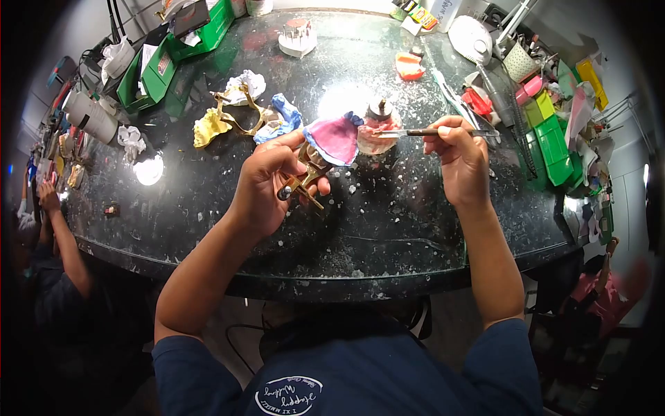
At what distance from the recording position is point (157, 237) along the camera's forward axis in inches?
9.70

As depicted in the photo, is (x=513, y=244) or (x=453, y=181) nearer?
(x=453, y=181)

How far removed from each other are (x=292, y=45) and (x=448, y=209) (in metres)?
0.380

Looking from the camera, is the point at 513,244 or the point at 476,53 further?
the point at 476,53

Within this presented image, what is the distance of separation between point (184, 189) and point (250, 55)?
0.277 meters

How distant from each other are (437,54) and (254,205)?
48.5 cm

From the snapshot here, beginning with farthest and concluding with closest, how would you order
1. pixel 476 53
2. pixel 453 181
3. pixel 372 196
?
pixel 476 53 > pixel 372 196 > pixel 453 181

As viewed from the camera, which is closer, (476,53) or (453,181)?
(453,181)

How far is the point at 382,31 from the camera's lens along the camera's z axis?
1.155 ft

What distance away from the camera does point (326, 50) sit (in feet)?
1.071

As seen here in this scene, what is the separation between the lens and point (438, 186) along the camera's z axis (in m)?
0.298

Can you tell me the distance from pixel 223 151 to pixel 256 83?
11.6 centimetres

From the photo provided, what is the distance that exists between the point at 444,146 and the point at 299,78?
254 mm

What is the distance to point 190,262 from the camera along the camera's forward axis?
0.191m

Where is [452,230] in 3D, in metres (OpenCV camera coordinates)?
(0.173, 0.041, 0.288)

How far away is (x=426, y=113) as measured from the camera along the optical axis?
1.042 feet

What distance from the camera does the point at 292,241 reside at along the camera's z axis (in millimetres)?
269

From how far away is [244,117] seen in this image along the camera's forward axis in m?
0.291

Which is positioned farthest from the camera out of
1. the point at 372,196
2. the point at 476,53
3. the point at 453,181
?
the point at 476,53

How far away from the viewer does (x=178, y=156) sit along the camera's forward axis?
0.272 meters

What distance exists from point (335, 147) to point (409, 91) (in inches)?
8.25

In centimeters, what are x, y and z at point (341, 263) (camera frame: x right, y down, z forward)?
(0.4, 7.8, 27.0)

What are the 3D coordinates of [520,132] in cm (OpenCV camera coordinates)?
(43.0, -16.8, 34.5)
